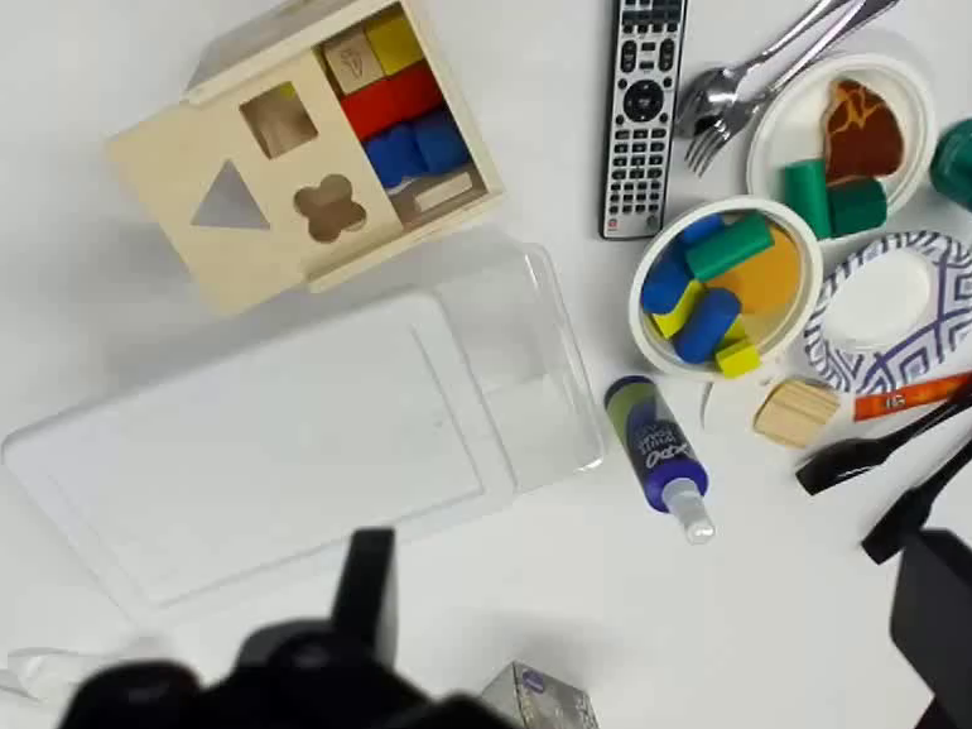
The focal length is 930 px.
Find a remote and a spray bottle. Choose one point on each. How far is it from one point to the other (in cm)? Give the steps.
Remote: pixel (641, 121), depth ≈ 67.6 cm
Spray bottle: pixel (650, 444), depth ≈ 74.4 cm
Difference in the image plane ≈ 23.5 cm
Depth difference = 74.4 - 67.6 = 6.8 cm
Total distance = √(difference in the image plane² + depth difference²) = √(23.5² + 6.8²) = 24.5 cm
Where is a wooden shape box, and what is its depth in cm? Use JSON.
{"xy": [337, 164], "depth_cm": 55.2}
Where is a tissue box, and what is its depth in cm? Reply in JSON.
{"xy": [543, 714], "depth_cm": 95.9}
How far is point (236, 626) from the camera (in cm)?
91.0
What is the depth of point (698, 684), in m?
1.070
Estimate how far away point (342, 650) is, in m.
0.116
